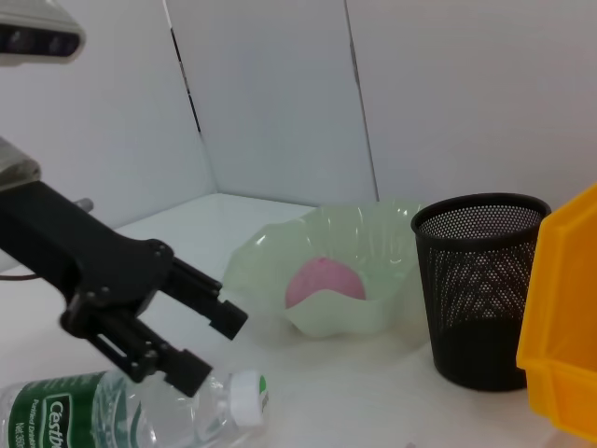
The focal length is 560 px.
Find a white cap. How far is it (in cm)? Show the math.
Location: (249, 397)
Edges: (249, 371), (249, 426)
Size in the image = 426 - 371 = 55 px
True size ≈ 3.3 cm
Depth = focal length * true size / size in the image = 560 * 3.3 / 55 = 33.6 cm
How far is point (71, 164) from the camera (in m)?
0.858
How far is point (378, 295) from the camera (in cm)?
50.6
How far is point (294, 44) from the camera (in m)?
0.728
